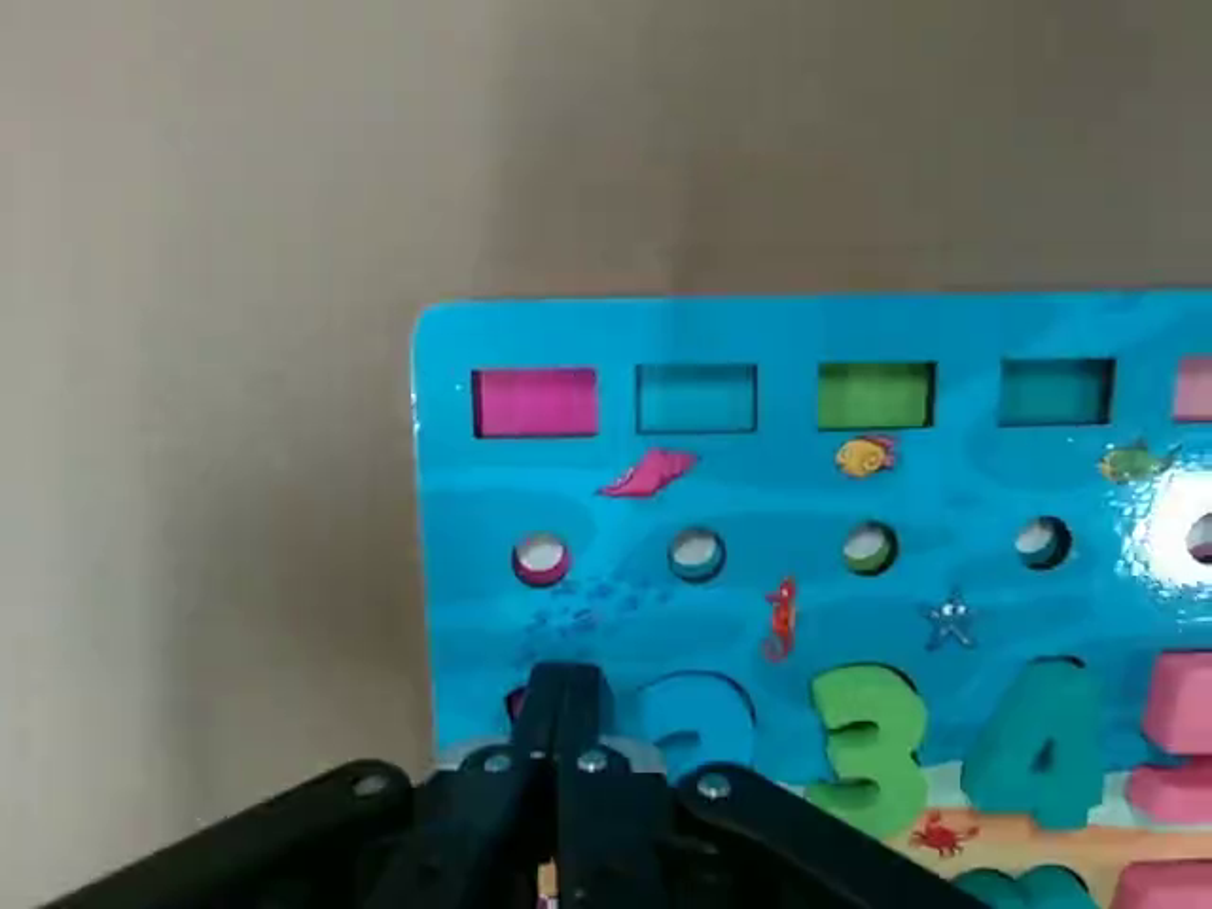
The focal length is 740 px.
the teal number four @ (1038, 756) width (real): 27 mm.
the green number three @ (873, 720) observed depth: 157 mm.
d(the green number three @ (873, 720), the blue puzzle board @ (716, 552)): 50 mm.
